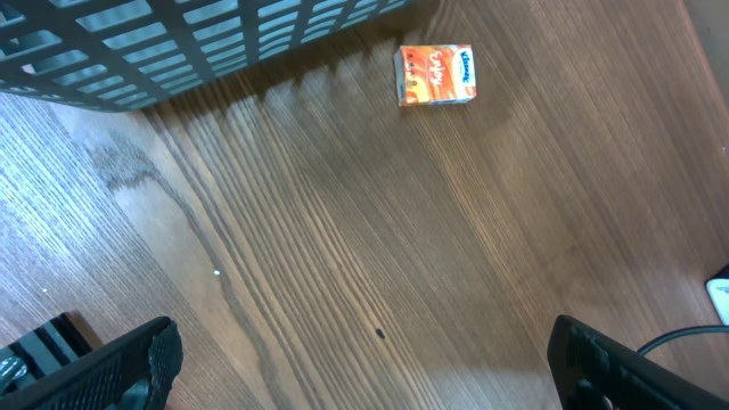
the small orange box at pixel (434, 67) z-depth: 34.5 cm
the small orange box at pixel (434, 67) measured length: 7.6 cm
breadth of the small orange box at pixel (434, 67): 5.2 cm
